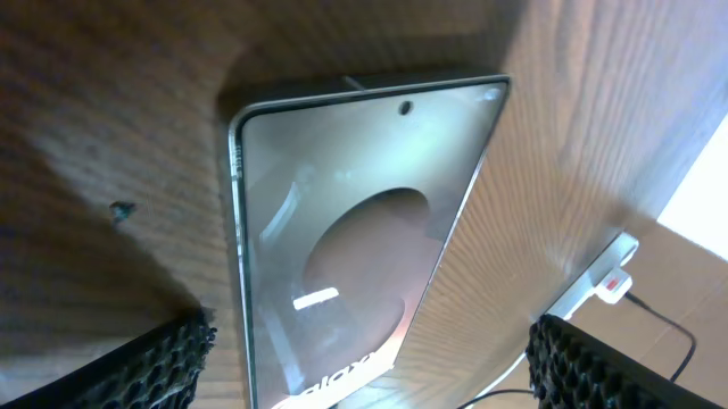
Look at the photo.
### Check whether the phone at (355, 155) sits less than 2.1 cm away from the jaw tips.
No.

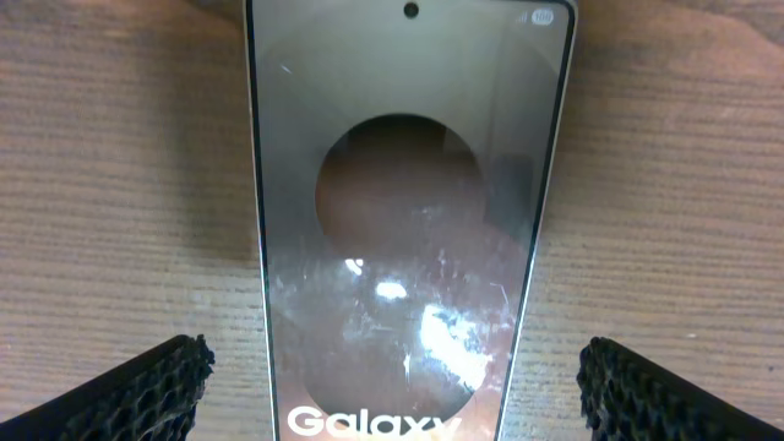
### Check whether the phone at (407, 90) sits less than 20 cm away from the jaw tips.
Yes.

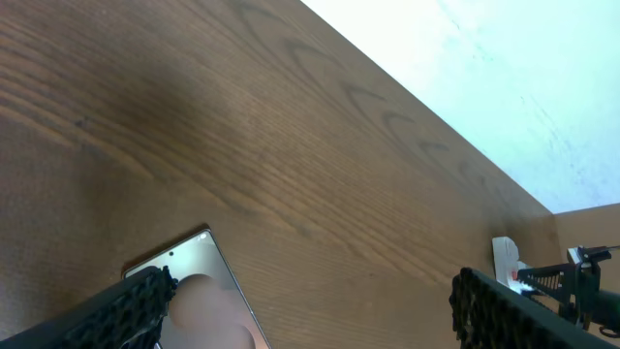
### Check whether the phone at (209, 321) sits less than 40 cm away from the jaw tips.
Yes.

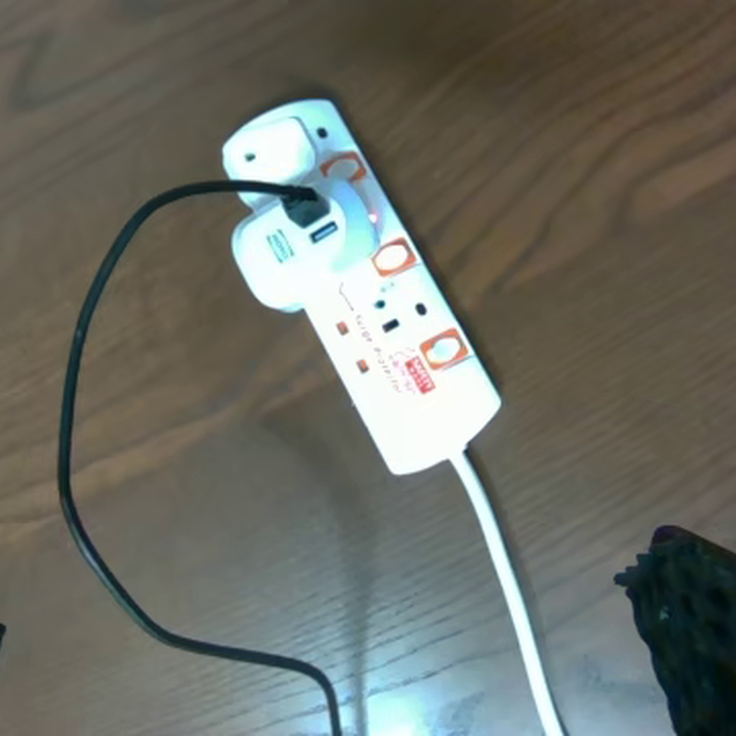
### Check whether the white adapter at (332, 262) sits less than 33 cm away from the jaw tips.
Yes.

